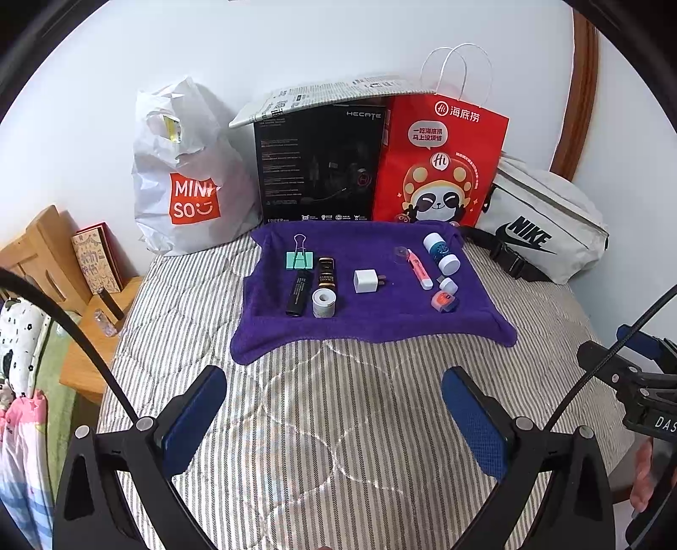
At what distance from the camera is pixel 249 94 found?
0.364 m

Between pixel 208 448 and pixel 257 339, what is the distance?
14.4 cm

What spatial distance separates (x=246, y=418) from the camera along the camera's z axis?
255 mm

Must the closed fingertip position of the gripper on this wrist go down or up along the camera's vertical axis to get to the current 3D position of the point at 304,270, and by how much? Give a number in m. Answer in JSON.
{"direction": "up", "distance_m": 0.070}

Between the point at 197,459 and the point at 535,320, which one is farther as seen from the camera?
the point at 535,320

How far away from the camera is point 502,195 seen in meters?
0.422

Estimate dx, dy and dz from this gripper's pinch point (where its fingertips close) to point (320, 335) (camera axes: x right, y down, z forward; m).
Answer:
(-0.017, 0.016, 0.188)

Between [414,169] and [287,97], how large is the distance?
0.244 m

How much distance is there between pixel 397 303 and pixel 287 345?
167 mm

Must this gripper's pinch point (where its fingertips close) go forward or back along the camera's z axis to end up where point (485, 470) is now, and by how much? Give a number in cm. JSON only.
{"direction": "back", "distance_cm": 6.9}

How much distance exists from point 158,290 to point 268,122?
33.1 cm

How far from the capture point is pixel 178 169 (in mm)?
271

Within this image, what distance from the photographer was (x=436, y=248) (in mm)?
411

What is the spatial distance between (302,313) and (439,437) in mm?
234

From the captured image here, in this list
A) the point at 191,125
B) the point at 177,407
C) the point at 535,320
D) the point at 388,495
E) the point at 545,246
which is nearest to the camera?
the point at 177,407

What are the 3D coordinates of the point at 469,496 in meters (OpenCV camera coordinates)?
(0.148, 0.222, 0.191)

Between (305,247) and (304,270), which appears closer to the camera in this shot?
(304,270)

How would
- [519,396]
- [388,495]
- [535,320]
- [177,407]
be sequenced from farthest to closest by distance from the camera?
[535,320], [519,396], [388,495], [177,407]

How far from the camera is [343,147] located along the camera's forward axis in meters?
0.379

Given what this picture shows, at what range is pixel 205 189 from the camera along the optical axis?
1.080 ft

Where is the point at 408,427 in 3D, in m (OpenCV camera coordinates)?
(0.083, 0.149, 0.254)

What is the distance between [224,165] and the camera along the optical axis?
32.3 cm

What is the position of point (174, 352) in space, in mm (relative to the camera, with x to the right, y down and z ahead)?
(-220, 80, 301)

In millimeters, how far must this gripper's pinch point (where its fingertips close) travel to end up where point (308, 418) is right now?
168

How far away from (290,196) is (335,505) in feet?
1.520

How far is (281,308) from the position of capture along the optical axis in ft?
1.144

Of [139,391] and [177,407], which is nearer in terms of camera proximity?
[177,407]
